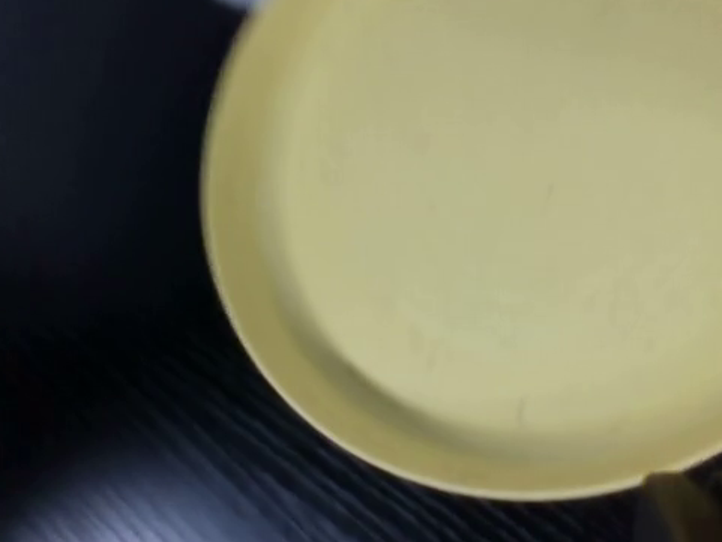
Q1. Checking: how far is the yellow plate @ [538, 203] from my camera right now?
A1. 25.1cm.

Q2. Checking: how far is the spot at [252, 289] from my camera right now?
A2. 26.8cm.

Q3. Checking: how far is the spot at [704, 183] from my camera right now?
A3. 23.5cm.

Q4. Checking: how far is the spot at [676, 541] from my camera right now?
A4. 9.8cm.

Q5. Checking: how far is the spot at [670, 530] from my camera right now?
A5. 10.0cm.

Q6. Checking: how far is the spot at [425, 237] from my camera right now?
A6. 26.3cm.

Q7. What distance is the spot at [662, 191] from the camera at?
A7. 23.8cm.

